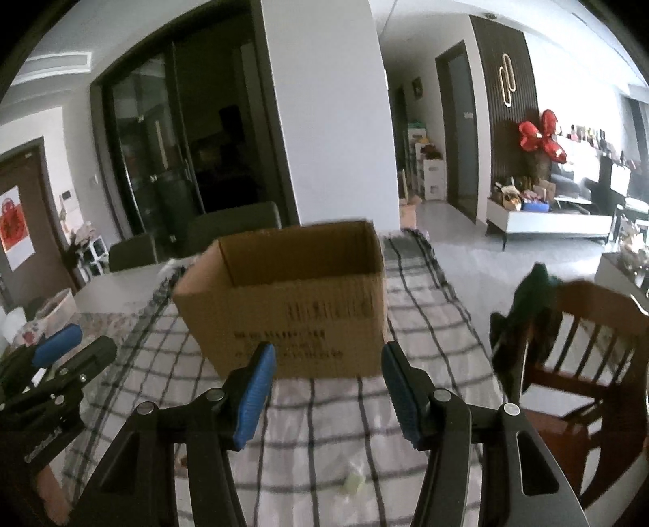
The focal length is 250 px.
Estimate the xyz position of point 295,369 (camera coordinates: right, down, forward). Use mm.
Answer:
(-40, 110, 291)

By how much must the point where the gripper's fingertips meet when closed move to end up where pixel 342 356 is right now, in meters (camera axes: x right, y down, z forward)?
(0.014, 0.049, 0.141)

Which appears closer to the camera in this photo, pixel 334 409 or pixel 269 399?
pixel 334 409

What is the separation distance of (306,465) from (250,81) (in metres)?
1.758

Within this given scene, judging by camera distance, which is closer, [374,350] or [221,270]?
[374,350]

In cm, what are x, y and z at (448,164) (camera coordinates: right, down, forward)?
(163.5, -156.6, 286.9)

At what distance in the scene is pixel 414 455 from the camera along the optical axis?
196 millimetres

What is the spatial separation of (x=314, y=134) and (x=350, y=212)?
501 millimetres

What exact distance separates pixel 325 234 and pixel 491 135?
2.347 meters

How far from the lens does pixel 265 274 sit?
15.19 inches

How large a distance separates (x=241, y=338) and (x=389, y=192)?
1305 millimetres

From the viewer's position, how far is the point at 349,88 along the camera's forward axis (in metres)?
1.038

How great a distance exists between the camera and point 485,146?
1.816 metres

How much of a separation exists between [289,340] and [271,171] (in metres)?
1.421

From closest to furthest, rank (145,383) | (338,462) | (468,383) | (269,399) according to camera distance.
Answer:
(338,462), (468,383), (269,399), (145,383)

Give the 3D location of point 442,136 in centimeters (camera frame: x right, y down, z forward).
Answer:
(156.9, -196.9, 277.9)

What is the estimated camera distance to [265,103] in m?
1.106

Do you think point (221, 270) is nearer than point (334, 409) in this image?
No

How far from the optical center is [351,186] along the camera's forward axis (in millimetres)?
1344

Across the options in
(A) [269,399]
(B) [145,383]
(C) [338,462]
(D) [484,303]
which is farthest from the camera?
(D) [484,303]

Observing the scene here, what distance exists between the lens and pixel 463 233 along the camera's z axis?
2244 millimetres

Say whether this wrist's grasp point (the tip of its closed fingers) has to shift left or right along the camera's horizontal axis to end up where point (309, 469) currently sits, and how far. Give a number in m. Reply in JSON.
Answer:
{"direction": "left", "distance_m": 0.021}

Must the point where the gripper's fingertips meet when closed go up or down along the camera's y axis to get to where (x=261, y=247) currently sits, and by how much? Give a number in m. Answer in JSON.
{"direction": "up", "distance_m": 0.084}

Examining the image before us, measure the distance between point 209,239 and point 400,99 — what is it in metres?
4.496

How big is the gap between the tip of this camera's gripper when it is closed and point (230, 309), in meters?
0.150

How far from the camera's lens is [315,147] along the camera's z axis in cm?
123.1

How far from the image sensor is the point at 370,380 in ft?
0.948
